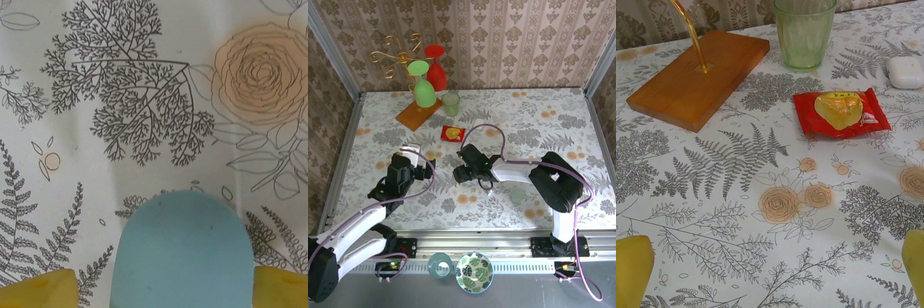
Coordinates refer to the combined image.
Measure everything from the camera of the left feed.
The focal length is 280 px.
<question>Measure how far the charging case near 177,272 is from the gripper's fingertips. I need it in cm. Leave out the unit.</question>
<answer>1.2</answer>
